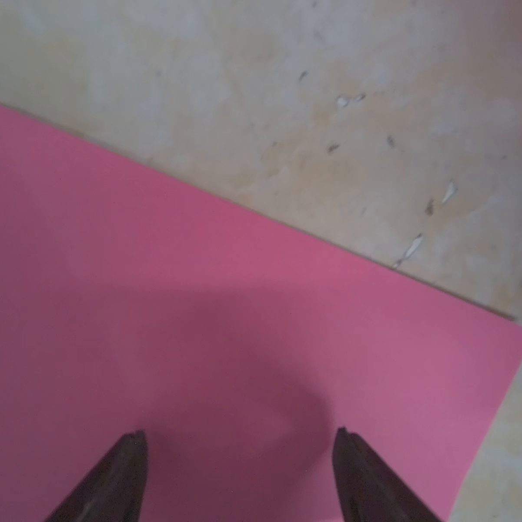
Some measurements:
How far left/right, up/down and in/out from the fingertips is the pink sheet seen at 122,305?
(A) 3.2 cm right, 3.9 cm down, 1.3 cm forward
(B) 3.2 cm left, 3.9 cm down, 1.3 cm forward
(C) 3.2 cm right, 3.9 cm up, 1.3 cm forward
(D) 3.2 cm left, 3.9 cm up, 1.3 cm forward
(D) 3.2 cm left, 3.9 cm up, 1.3 cm forward
